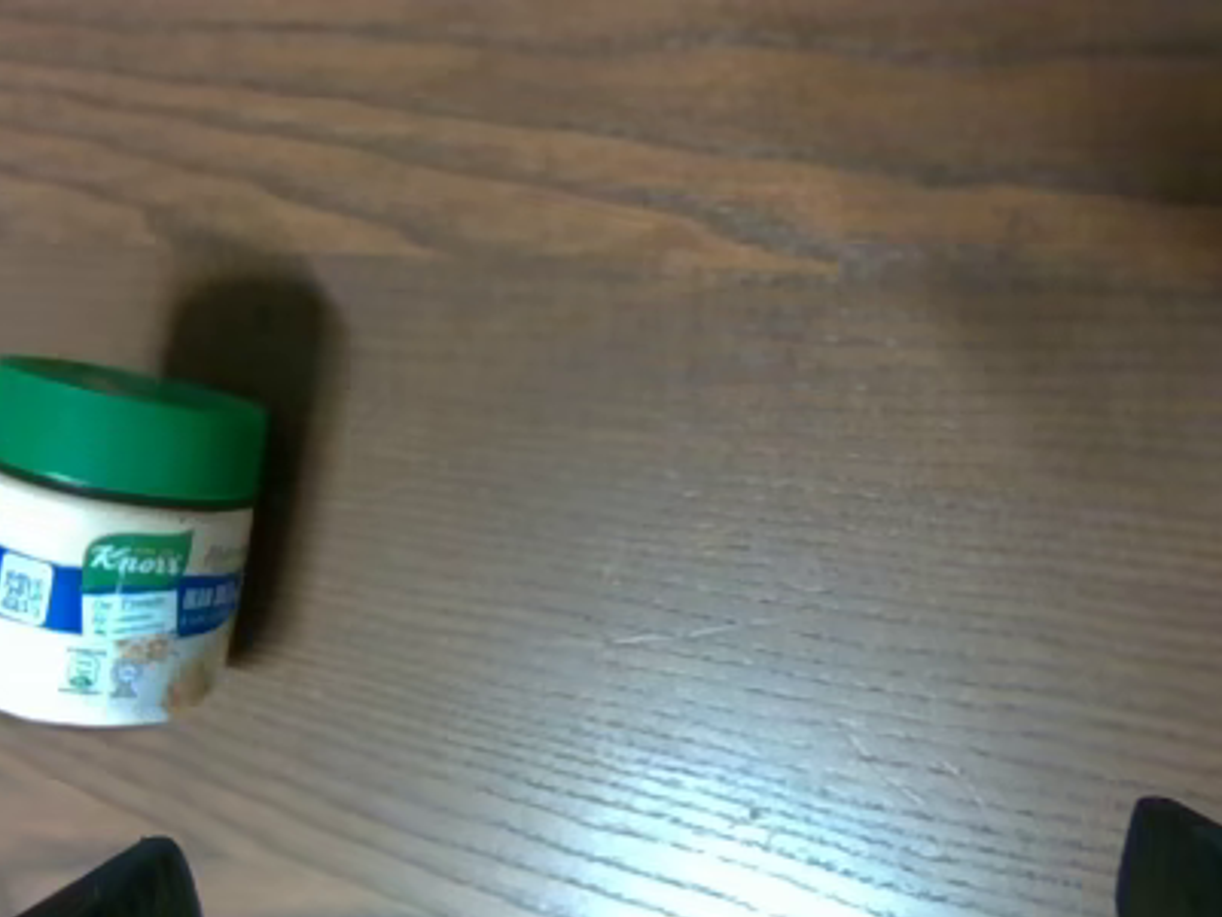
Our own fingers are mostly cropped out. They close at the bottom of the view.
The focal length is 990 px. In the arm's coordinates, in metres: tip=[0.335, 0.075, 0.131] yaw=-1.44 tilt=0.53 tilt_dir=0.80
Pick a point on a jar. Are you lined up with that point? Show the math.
Jar: pixel (105, 537)
Where the gripper would land: (850, 685)
Gap right in the image ≈ -0.163 m
Gap up in the image ≈ 0.034 m
Image right, in the arm's axes = (cos(yaw), sin(yaw)) = (cos(-1.44), sin(-1.44)) = (0.130, -0.991)
Image up, in the arm's axes = (-sin(yaw), cos(yaw)) = (0.991, 0.130)
Move = gap right · image right + gap up · image up = -0.163 · (0.130, -0.991) + 0.034 · (0.991, 0.130) = (0.013, 0.166) m
Goal = tip + move = (0.335, 0.075) + (0.013, 0.166) = (0.348, 0.241) m
Length of the move = √(0.013² + 0.166²) = 0.167 m
Lined up (within 0.02 m)? 0.167 ≥ 0.02, so no
